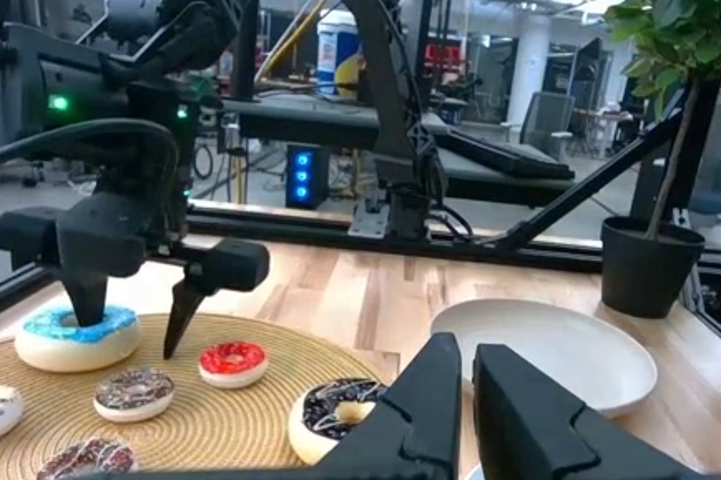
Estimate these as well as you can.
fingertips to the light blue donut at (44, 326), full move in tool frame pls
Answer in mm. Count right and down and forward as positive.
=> [-316, 137, 288]
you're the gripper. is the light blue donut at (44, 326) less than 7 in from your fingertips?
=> No.
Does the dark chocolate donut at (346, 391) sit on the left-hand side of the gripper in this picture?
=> Yes.
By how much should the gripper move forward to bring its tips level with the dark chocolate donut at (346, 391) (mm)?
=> 225
